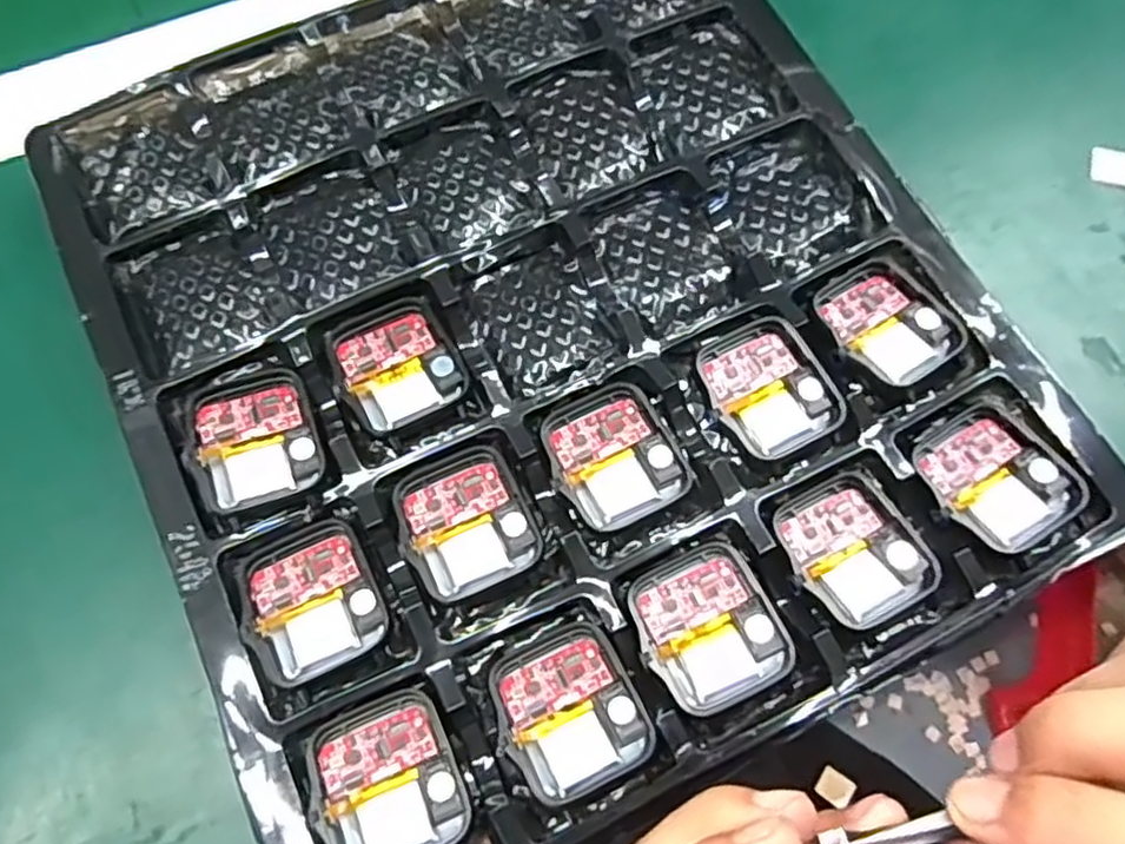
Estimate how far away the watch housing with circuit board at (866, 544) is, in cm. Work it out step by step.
Edge pixels: (807, 492), (901, 613)
Actual span ≈ 4.5 cm
Span in the image = √((901 − 807)² + (613 − 492)²) = 153 px
Focal length ≈ 790 px
Distance = focal length × actual span ÷ span in the image = 790 × 4.5 ÷ 153 = 23.2 cm
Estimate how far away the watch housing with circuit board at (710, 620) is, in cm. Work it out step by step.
Edge pixels: (672, 562), (747, 698)
Actual span ≈ 4.4 cm
Span in the image = √((747 − 672)² + (698 − 562)²) = 155 px
Distance = focal length × actual span ÷ span in the image = 790 × 4.4 ÷ 155 = 22.4 cm
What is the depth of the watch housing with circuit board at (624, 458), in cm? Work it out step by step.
Edge pixels: (583, 400), (644, 518)
Actual span ≈ 4.1 cm
Span in the image = √((644 − 583)² + (518 − 400)²) = 133 px
Distance = focal length × actual span ÷ span in the image = 790 × 4.1 ÷ 133 = 24.4 cm
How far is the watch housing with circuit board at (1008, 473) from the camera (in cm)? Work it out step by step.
Edge pixels: (926, 432), (1052, 533)
Actual span ≈ 4.9 cm
Span in the image = √((1052 − 926)² + (533 − 432)²) = 161 px
Distance = focal length × actual span ÷ span in the image = 790 × 4.9 ÷ 161 = 24.0 cm
